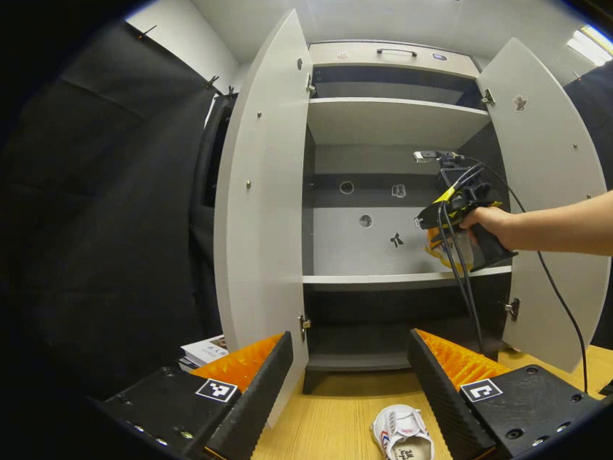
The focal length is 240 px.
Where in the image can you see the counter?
(329, 420)

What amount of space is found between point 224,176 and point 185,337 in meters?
0.917

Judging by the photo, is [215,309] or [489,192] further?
[215,309]

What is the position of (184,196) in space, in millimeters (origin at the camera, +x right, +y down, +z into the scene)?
(-523, -156, 877)

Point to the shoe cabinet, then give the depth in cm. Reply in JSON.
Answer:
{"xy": [396, 120], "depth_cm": 51.8}

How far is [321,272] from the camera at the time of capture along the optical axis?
2.342 ft

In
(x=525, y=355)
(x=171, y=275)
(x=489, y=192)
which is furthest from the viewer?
(x=171, y=275)

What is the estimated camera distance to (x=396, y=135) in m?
0.601

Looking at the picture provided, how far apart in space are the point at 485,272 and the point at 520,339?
20.5 cm

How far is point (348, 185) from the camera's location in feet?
2.270

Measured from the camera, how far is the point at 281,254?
1.127ft

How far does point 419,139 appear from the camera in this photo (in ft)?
1.985

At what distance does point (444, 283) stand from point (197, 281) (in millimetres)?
947

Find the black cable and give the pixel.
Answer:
[560,297]

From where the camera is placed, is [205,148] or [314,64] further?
[205,148]

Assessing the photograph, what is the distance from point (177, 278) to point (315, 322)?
1.878 feet

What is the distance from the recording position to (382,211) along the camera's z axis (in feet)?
2.219

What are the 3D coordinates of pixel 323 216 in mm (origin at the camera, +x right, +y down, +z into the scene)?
(52, -48, 706)

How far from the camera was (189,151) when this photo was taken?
89.1 cm

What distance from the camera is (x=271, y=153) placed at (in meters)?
0.300
